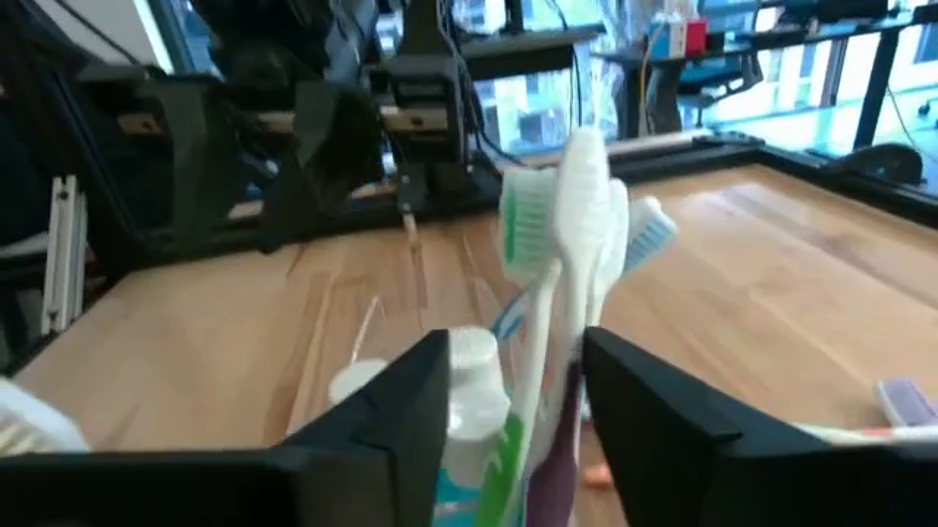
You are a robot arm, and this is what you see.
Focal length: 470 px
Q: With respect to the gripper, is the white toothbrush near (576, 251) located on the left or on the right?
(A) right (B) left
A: (A) right
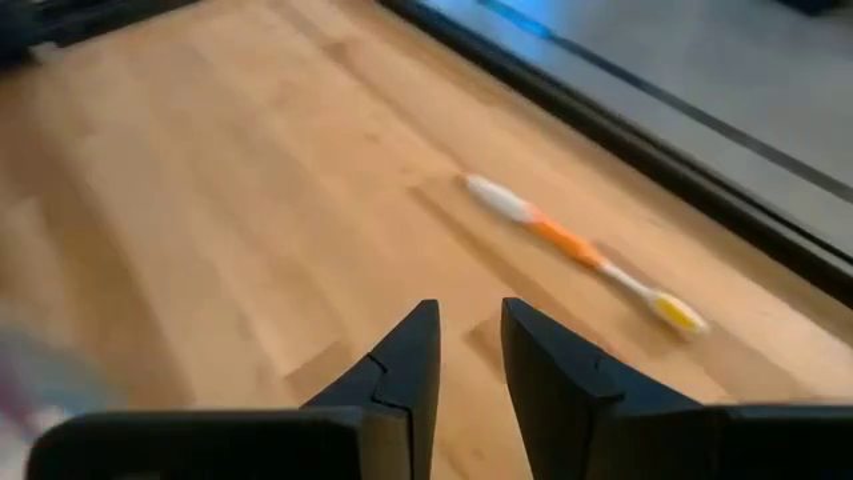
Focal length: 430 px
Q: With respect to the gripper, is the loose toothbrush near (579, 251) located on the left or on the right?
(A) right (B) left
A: (A) right
